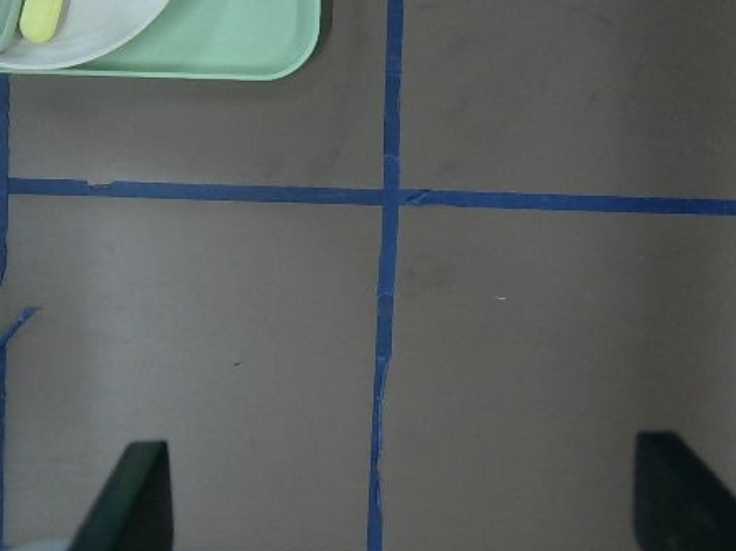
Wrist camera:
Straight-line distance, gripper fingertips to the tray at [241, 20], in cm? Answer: 35.8
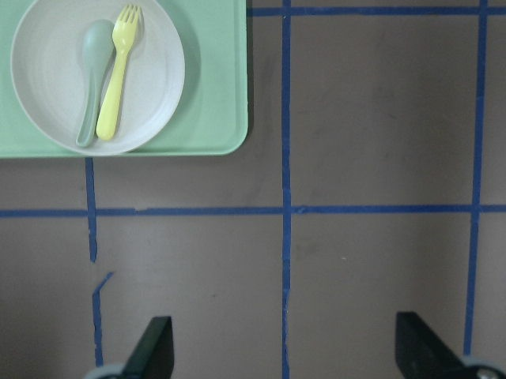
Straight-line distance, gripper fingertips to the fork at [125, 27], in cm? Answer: 39.3
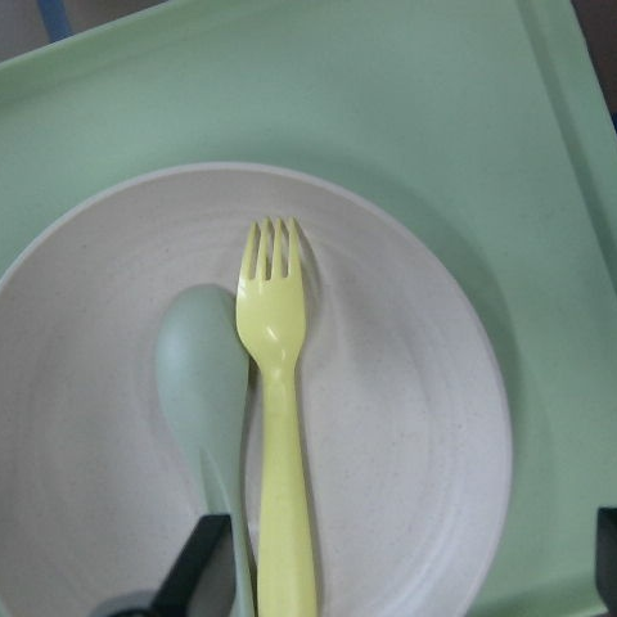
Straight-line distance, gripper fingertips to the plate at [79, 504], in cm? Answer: 15.0
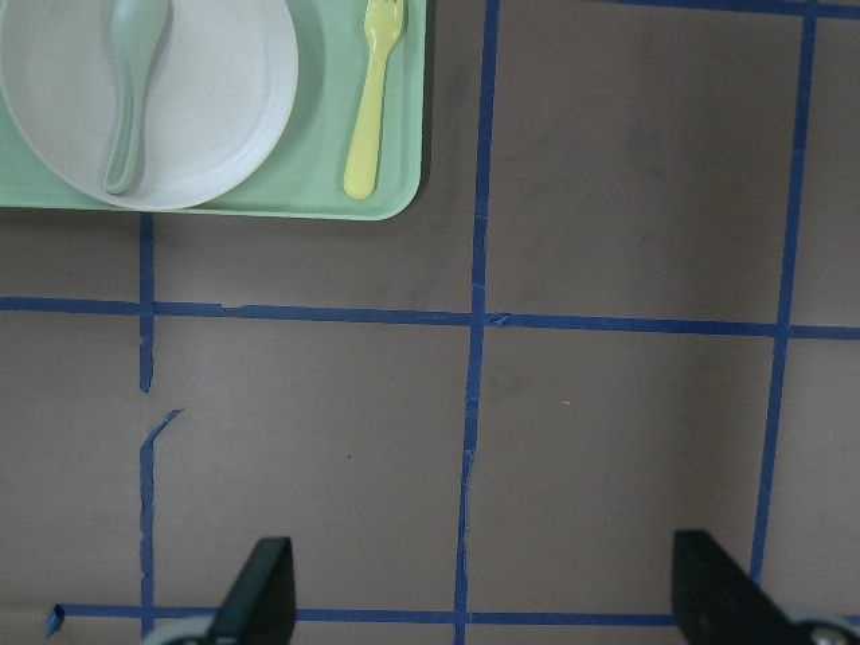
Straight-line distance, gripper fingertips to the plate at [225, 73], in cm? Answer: 39.9
